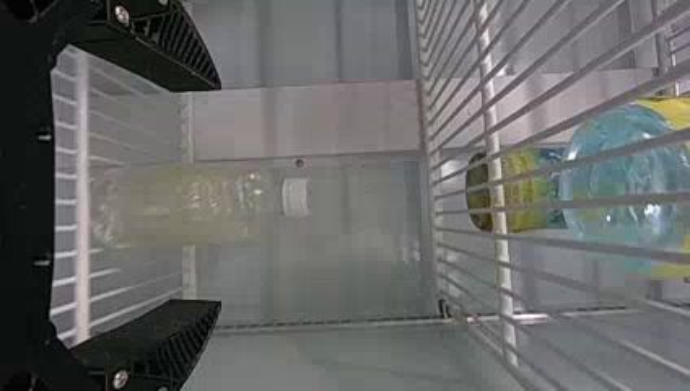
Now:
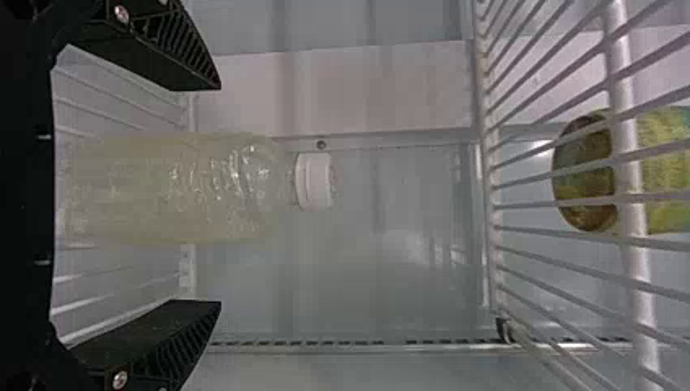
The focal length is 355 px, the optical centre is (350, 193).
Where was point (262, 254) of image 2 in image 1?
[252, 254]
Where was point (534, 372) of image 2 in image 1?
[461, 335]
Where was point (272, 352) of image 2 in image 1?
[262, 332]
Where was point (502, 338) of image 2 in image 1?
[442, 314]
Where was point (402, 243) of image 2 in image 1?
[367, 242]
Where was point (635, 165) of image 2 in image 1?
[500, 188]
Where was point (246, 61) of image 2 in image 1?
[237, 95]
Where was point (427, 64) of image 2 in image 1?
[384, 99]
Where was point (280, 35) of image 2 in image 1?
[265, 71]
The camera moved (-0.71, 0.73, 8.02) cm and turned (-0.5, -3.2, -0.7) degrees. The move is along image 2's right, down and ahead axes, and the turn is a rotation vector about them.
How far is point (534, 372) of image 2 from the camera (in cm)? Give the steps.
In image 1: (461, 335)
Lens distortion: small
With the camera's turn undone = (461, 335) rotated by (0.5, 3.2, 0.7) degrees = (481, 336)
Disparity in x = 481 - 534 = -53 px
Pixels from centre = 481 - 350 = 131 px
Depth = (focal length × move right - pixels from centre × move ahead) / disparity = (355 × (-0.71) - 131 × 8.02) / (-53) = (-252.05 - 1050.62) / (-53) = -1302.67 / (-53) = 24.6 cm
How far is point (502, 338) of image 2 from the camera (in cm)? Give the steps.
In image 1: (442, 314)
Lens distortion: small
With the camera's turn undone = (442, 314) rotated by (0.5, 3.2, 0.7) degrees = (462, 314)
Disparity in x = 462 - 502 = -40 px
Pixels from centre = 462 - 350 = 112 px
Depth = (focal length × move right - pixels from centre × move ahead) / disparity = (355 × (-0.71) - 112 × 8.02) / (-40) = (-252.05 - 898.24) / (-40) = -1150.29 / (-40) = 28.8 cm
